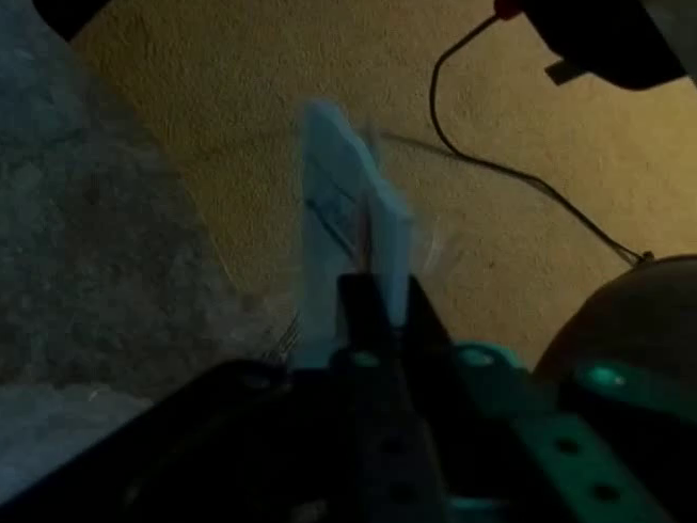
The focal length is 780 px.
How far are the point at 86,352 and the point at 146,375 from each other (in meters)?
0.029

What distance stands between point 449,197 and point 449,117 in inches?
6.17

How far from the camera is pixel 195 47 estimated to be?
1111mm

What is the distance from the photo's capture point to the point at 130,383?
0.325m

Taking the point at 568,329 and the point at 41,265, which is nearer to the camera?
the point at 41,265

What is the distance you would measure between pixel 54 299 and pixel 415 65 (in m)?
1.213

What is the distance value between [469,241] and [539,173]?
0.939 feet

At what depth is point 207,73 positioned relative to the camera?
3.666 ft

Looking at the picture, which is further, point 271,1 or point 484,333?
point 484,333

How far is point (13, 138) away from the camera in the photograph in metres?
0.306

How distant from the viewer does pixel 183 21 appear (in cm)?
110.3

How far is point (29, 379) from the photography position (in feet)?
0.969

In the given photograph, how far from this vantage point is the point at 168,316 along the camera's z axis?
344mm

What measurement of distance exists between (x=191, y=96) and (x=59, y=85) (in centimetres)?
78.9

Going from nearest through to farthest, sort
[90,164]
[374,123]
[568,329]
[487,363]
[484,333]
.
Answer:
[487,363] < [90,164] < [568,329] < [374,123] < [484,333]

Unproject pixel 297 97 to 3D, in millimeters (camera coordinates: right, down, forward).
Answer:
(-82, -259, 1227)

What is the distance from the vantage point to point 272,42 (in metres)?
1.211

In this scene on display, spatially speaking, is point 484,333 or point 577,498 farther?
point 484,333

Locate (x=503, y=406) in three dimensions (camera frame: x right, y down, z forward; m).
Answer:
(0.022, 0.020, 0.116)

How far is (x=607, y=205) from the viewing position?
180.0 cm

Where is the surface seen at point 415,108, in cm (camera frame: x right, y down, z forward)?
(11.7, -27.5, 141.8)

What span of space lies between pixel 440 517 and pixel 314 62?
1230mm

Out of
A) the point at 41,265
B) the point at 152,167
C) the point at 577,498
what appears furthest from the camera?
the point at 152,167
